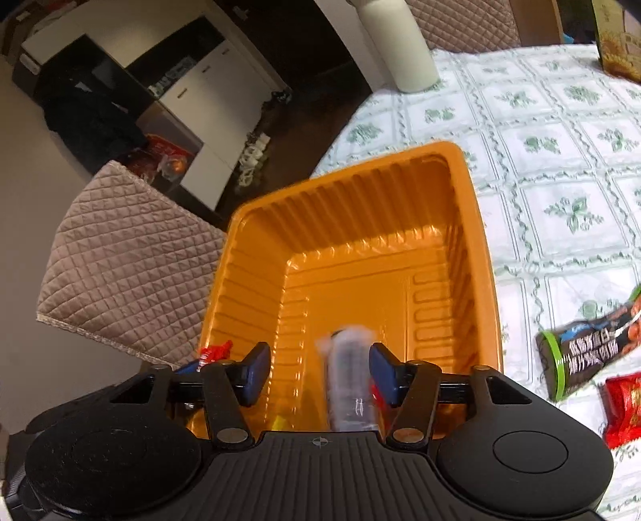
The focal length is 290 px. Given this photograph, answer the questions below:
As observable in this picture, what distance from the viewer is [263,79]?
2.418 m

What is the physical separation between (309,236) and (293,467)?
24.5cm

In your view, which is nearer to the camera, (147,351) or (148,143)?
(147,351)

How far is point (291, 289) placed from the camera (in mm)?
289

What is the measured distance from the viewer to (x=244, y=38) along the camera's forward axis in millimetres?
2111

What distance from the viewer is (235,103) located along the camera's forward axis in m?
2.102

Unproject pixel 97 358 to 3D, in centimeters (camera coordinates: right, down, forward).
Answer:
(-136.5, 50.0, 141.8)

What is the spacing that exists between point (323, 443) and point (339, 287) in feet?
0.681

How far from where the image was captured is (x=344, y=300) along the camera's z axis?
9.94 inches

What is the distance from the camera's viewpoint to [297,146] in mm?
1956

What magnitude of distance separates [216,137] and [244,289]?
2090 mm

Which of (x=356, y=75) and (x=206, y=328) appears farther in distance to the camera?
(x=356, y=75)

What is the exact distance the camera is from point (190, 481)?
0.135 feet

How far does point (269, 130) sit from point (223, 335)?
246.9cm

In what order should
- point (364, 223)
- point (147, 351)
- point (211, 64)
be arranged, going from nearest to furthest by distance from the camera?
point (364, 223) < point (147, 351) < point (211, 64)

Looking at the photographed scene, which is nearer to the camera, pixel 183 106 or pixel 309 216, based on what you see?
pixel 309 216

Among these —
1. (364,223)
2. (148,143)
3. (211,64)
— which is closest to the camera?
(364,223)

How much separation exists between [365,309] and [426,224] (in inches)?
3.47

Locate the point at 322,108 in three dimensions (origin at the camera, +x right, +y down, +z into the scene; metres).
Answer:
(0.018, -1.302, 2.060)

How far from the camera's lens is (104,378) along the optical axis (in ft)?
4.708

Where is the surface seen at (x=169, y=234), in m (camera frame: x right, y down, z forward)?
(-0.387, -0.110, 0.697)

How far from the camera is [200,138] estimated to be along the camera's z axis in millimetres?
1818

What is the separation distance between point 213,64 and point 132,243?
2.128m
